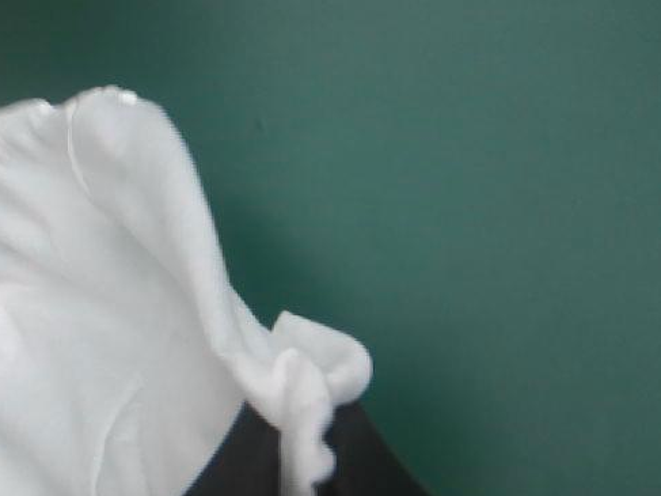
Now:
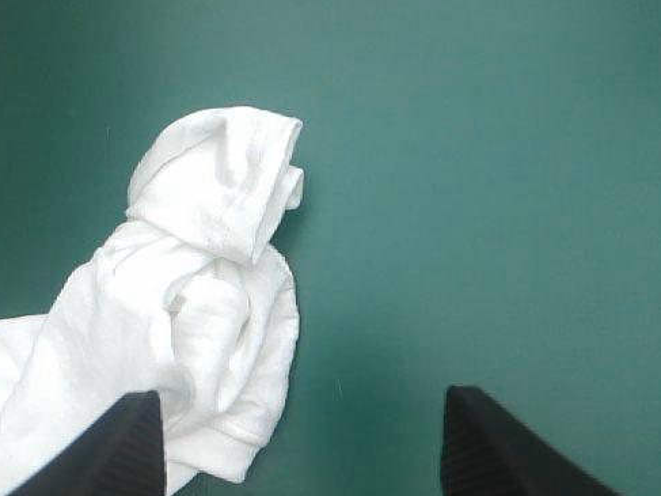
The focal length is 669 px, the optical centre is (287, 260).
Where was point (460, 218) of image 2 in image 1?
[523, 110]
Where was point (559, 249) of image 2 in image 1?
[634, 139]
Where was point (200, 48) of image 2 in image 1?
out of view
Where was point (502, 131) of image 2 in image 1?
[569, 16]
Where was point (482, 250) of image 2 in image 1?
[548, 143]
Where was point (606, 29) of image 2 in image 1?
out of view
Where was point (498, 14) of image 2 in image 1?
out of view
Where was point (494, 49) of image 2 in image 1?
out of view
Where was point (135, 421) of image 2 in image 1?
on the gripper
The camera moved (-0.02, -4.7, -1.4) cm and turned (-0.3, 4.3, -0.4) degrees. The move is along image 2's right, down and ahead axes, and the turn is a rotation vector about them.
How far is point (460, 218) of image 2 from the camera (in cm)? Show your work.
Match in image 1: (523, 110)
Lens distortion: small
Corrected for the turn = (523, 110) rotated by (0.3, -4.3, 0.4) degrees = (469, 111)
Parallax in y = 111 - 218 = -107 px
Pixels from centre = 111 - 260 = -149 px
Depth = (focal length * move down - pixels from centre * move ahead) / parallax = (669 * (-4.7) - (-149) * (-1.4)) / (-107) = (-3144.3 - 208.6) / (-107) = -3352.9 / (-107) = 31.3 cm
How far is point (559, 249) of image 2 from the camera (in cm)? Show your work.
Match in image 1: (634, 139)
Lens distortion: small
Corrected for the turn = (634, 139) rotated by (0.3, -4.3, 0.4) degrees = (574, 142)
Parallax in y = 142 - 249 = -107 px
Pixels from centre = 142 - 260 = -118 px
Depth = (focal length * move down - pixels from centre * move ahead) / parallax = (669 * (-4.7) - (-118) * (-1.4)) / (-107) = (-3144.3 - 165.2) / (-107) = -3309.5 / (-107) = 30.9 cm
